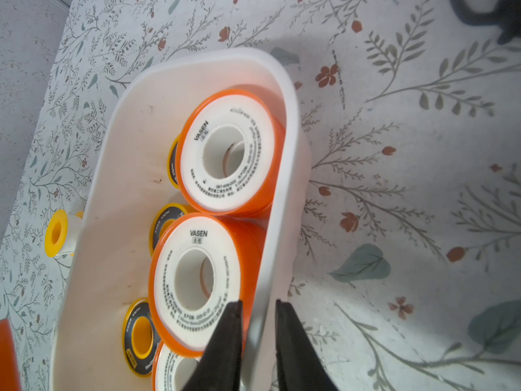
Input: sideways offset the yellow sealing tape spool at (173,210) vs gripper
(in centimetres) Roughly is fine. Say it as you would aloud.
Output: Left by seven centimetres
Input: With depth held fixed, what translation aligns the gripper with the orange spool at (231,139) (centimetres)? Roughly is fine. Say it as you would aloud.
Output: Left by two centimetres; up by five centimetres
Input: In gripper-forward terms, how far away is the orange spool at (231,139) from the tips (centimetres)? Roughly is fine. Say it as you would aloud.
Output: Eight centimetres
Input: How far to go forward till I'm level with the yellow sealing tape spool at (173,210) (centimetres)? Roughly is fine. Say it as you would aloud.
Output: Ten centimetres
